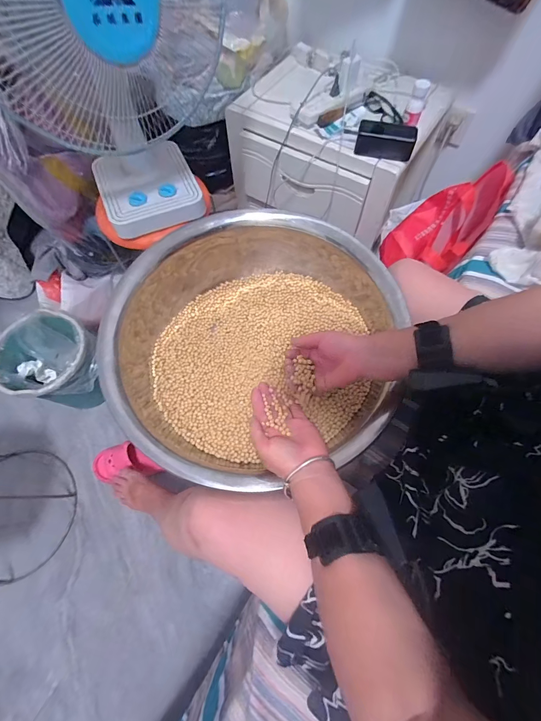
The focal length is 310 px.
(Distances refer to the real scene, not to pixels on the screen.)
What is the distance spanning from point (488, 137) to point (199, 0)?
0.938 m

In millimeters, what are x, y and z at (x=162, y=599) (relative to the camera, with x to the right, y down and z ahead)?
(-285, 637, 796)

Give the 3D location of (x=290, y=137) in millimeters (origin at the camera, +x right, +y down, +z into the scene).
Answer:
(52, -571, 802)

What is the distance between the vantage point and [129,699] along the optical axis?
0.709m

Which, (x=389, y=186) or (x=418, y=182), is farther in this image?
(x=418, y=182)

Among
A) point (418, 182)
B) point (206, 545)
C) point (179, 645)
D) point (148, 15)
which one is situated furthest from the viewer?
point (418, 182)

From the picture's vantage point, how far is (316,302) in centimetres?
59.9

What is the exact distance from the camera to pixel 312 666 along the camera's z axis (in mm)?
313

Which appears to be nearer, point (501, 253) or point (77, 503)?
point (501, 253)

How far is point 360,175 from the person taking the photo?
0.760 m

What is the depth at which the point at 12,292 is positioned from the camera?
119.7cm

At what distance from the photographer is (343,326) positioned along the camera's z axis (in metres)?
0.556

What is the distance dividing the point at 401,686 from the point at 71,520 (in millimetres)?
977

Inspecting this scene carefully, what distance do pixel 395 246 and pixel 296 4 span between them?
82.3 centimetres

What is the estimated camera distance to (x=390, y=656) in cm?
21.5

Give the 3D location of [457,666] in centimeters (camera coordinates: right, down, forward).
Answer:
(14.6, 23.8, 22.8)

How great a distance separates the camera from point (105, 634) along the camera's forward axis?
0.766 m

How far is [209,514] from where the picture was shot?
1.235 feet

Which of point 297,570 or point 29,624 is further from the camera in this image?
point 29,624

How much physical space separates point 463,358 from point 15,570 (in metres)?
1.185

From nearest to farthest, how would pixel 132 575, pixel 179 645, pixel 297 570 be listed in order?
pixel 297 570, pixel 179 645, pixel 132 575

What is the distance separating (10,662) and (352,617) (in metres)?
1.047

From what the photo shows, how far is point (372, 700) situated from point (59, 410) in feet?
3.709
